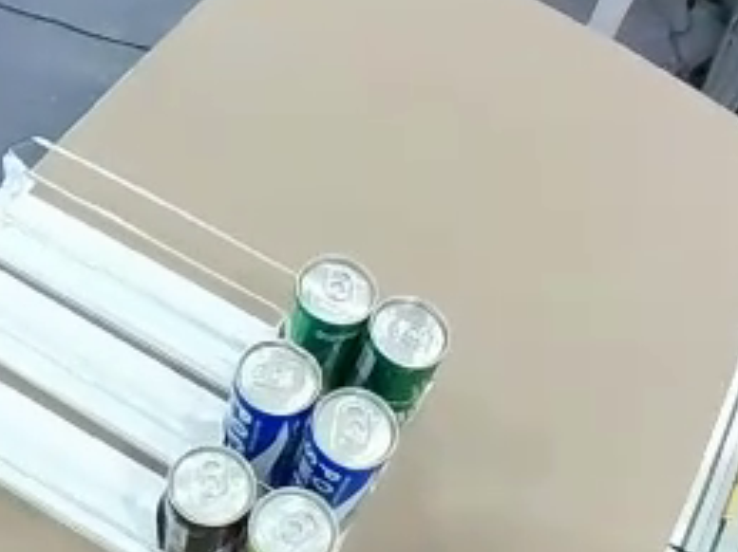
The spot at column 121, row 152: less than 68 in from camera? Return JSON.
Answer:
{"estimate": true}
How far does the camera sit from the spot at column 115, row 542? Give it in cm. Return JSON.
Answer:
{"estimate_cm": 65.7}
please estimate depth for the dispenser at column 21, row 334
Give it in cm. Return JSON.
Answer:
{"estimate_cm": 73.2}
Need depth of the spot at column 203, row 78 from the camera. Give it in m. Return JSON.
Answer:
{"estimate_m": 0.916}
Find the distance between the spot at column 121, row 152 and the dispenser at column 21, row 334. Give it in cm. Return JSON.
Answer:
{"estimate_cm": 19.6}
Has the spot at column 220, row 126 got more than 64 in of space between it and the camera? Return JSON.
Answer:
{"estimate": false}
